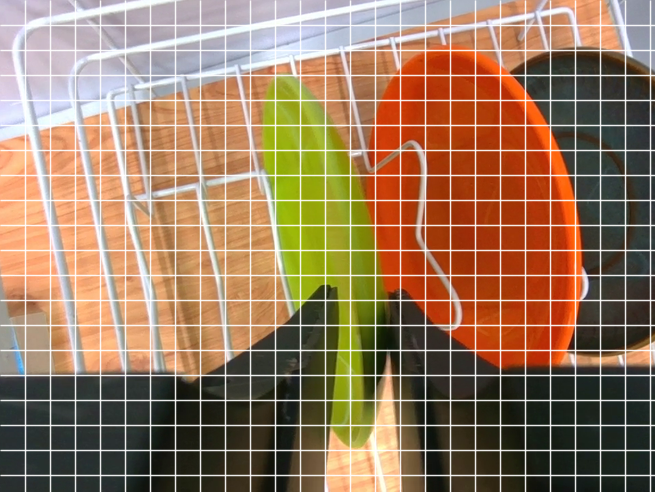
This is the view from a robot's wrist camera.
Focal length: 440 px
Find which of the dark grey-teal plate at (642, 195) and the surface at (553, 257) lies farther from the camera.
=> Measured from the camera, the farther of the dark grey-teal plate at (642, 195) and the surface at (553, 257) is the dark grey-teal plate at (642, 195).
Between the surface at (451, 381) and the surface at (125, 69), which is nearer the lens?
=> Measured from the camera, the closer of the surface at (125, 69) and the surface at (451, 381) is the surface at (451, 381).
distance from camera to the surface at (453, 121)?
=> The surface at (453, 121) lies at roughly 17.1 centimeters from the camera.
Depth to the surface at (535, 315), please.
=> From the viewpoint of this photo, the surface at (535, 315) is 14.4 centimeters away.
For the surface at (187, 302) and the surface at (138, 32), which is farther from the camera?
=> Measured from the camera, the farther of the surface at (187, 302) and the surface at (138, 32) is the surface at (187, 302).
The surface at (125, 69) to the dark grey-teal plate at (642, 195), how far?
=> The actual distance between the surface at (125, 69) and the dark grey-teal plate at (642, 195) is close to 25.5 centimeters.
